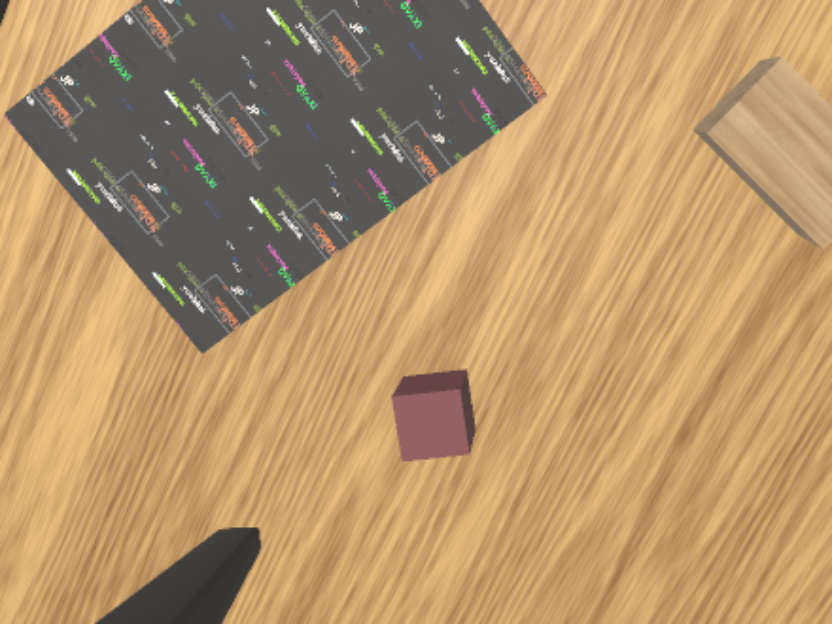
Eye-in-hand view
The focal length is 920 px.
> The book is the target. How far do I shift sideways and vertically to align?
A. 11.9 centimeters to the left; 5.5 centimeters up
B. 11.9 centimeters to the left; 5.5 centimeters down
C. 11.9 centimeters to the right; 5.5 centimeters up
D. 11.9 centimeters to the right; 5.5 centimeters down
A.
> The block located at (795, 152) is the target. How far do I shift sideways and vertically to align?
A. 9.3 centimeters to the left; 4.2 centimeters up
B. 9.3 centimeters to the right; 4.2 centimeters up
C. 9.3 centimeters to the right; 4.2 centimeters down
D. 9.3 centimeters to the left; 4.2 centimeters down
B.
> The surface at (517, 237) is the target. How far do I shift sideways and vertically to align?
1.7 centimeters to the left; 0.1 centimeters up
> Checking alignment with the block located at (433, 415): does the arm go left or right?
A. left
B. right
A.
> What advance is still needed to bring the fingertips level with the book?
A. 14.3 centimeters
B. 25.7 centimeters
B.
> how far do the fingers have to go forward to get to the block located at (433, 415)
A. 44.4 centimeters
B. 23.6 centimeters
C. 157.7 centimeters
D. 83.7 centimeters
B.
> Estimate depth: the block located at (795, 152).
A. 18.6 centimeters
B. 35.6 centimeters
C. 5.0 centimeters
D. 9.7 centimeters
B.
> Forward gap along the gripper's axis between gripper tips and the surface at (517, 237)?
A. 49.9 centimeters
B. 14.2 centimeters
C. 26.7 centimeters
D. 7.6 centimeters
C.
